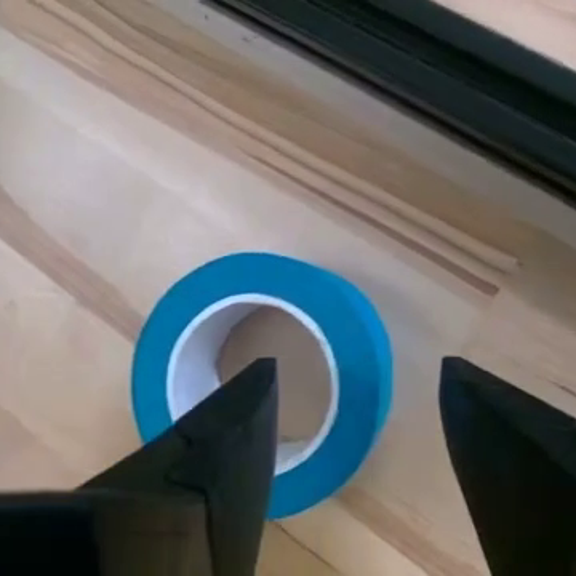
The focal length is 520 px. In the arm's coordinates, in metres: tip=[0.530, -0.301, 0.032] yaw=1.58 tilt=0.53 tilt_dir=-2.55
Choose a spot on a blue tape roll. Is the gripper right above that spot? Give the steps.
Blue tape roll: pixel (359, 368)
Spot straight below the gripper: (373, 374)
Gap right in the image ≈ -0.003 m
Gap up in the image ≈ 0.001 m
Image right, in the arm's axes = (cos(yaw), sin(yaw)) = (cos(1.58), sin(1.58)) = (-0.009, 1.000)
Image up, in the arm's axes = (-sin(yaw), cos(yaw)) = (-1.000, -0.009)
Move = gap right × image right + gap up × image up = -0.003 × (-0.009, 1.000) + 0.001 × (-1.000, -0.009) = (-0.001, -0.003) m
Goal = tip + move = (0.530, -0.301) + (-0.001, -0.003) = (0.529, -0.304) m
Distance to move = √((-0.001)² + (-0.003)²) = 0.003 m
Lined up (within 0.02 m)? 0.003 < 0.02, so yes
